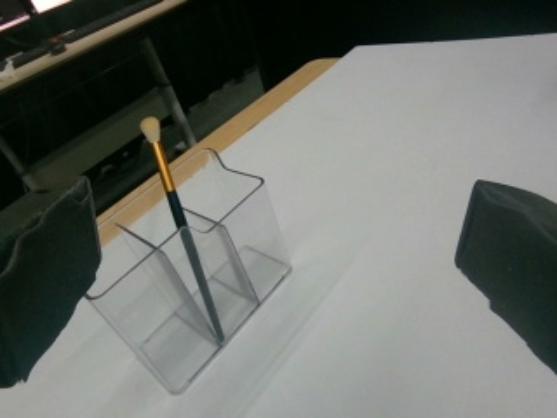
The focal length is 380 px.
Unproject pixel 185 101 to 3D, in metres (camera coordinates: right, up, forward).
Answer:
(-0.612, 0.701, 2.433)

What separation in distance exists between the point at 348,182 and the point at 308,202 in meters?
0.045

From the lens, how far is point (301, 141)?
456mm

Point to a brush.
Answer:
(181, 227)

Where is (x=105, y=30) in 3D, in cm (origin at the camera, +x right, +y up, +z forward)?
(-59.4, 61.2, 124.7)

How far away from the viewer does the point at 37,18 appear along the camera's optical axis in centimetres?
136.6

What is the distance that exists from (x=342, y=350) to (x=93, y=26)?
152.7cm

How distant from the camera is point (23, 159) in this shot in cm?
151.3

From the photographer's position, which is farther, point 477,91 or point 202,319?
point 477,91

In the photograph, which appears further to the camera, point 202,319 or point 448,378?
point 202,319

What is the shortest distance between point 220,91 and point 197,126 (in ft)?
1.510

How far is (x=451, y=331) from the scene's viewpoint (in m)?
0.230

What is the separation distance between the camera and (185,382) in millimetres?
241

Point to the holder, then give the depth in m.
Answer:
(187, 276), 0.217 m

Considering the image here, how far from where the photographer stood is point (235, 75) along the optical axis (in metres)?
2.683

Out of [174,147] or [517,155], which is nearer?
[517,155]

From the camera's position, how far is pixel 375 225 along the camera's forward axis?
31.6 centimetres

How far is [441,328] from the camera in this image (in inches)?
9.18

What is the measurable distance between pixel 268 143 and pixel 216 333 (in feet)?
0.922
